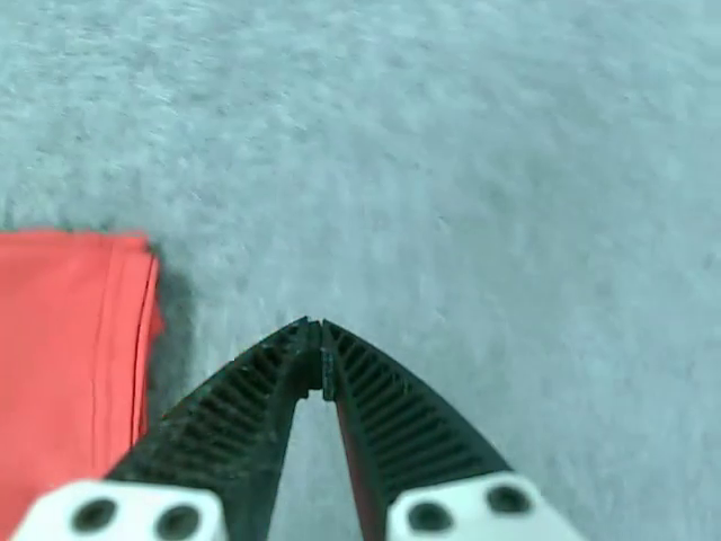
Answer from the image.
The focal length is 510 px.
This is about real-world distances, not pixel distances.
The spot at [688, 150] lies at a distance from the spot at [472, 183] of about 5.5 in.
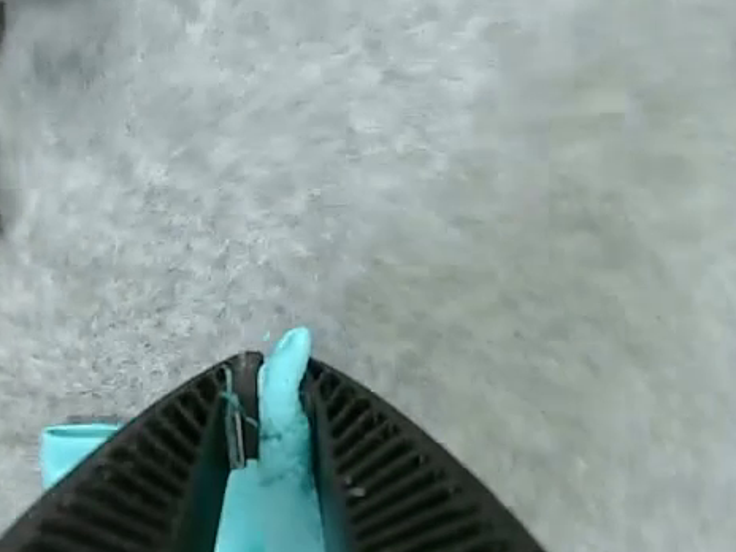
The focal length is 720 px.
The spot at [628, 498] lies at a distance from the spot at [541, 424] of about 1.8 in.
